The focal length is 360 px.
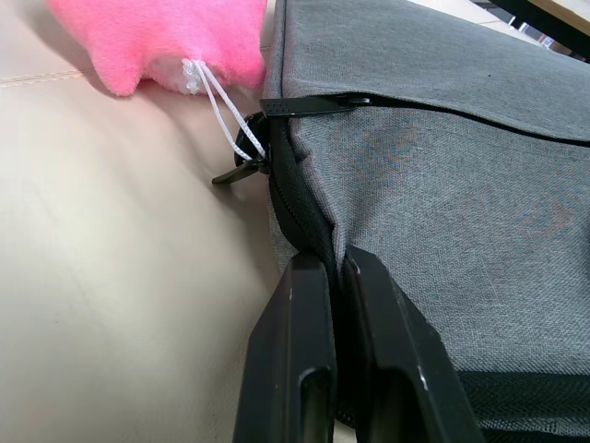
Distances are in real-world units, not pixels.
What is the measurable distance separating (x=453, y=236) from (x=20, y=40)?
0.205 meters

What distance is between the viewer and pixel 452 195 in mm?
112

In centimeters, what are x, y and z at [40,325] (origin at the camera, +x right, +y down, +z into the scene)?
(-6.7, 2.7, 9.3)

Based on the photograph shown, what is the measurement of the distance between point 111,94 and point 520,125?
174 mm

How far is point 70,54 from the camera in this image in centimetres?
16.9

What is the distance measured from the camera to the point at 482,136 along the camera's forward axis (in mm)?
131

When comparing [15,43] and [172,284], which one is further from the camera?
[15,43]

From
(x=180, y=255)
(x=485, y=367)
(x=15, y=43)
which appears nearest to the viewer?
(x=485, y=367)

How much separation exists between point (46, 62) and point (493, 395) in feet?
0.683

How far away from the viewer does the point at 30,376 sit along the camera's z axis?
8.6 centimetres

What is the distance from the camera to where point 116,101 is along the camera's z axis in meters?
0.158

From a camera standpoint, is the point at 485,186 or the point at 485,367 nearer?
the point at 485,367

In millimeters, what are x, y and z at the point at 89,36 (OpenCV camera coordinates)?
(-84, -75, 145)

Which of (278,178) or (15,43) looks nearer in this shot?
(278,178)

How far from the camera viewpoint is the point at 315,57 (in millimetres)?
144

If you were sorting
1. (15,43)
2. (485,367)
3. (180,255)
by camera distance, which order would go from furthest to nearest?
(15,43) > (180,255) > (485,367)

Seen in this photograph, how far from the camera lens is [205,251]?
0.398 ft

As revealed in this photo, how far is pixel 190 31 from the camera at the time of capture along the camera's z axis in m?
0.144

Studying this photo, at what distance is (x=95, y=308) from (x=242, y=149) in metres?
0.064

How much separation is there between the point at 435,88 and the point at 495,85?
0.037 metres

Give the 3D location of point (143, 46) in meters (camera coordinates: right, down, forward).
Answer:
(-0.062, -0.071, 0.145)

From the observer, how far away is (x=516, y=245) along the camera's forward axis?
0.108 meters

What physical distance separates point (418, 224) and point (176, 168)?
0.311 feet
